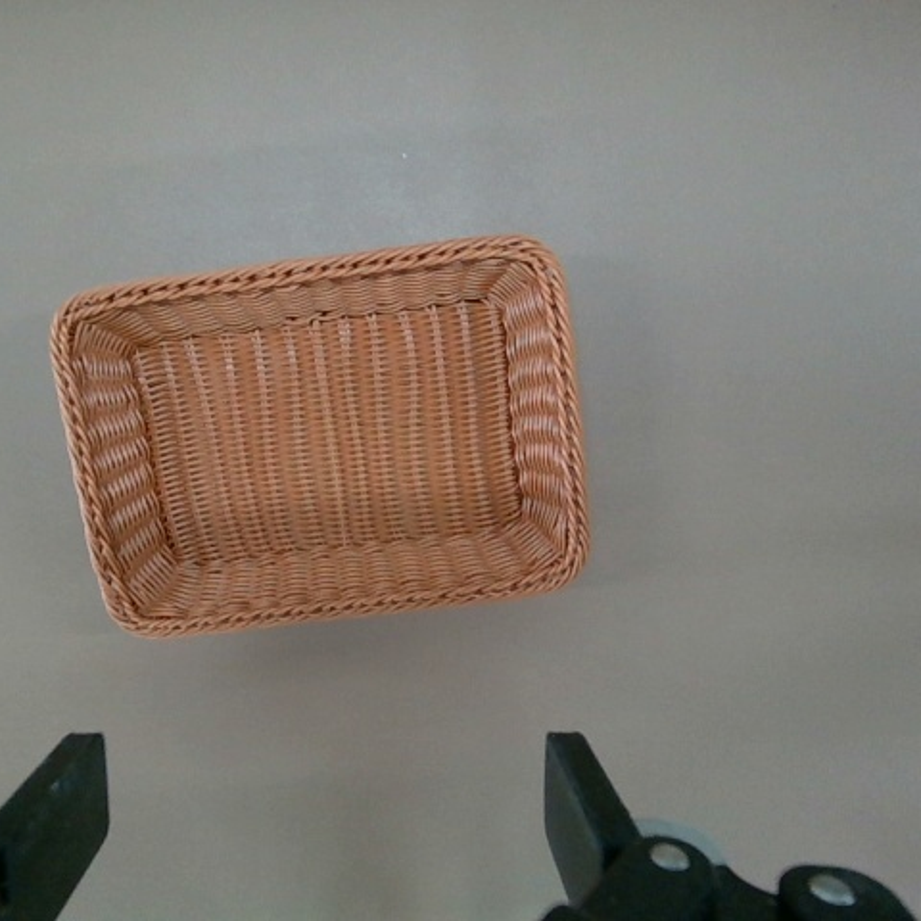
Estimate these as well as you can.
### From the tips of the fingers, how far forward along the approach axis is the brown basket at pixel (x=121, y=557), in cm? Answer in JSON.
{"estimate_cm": 36.4}

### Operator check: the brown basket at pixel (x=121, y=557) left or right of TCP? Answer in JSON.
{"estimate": "left"}

